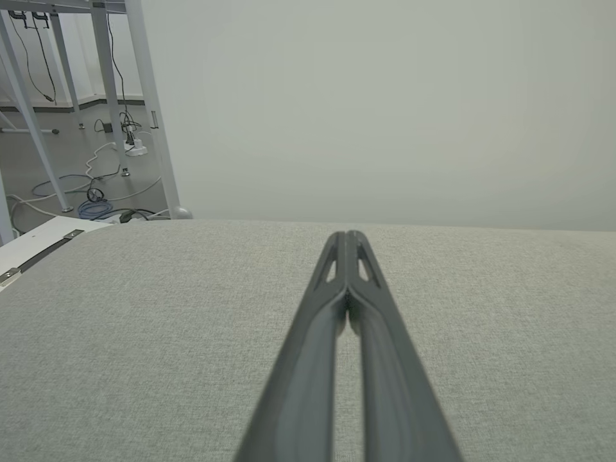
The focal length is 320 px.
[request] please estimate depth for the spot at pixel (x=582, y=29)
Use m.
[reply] 0.469
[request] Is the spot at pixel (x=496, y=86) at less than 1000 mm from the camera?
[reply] yes
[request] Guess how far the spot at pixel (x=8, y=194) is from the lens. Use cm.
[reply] 137.3
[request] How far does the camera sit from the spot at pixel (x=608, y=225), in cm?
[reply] 66.6
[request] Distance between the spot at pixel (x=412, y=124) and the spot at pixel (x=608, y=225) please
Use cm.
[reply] 54.9
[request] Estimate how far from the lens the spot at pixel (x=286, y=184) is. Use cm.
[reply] 68.2
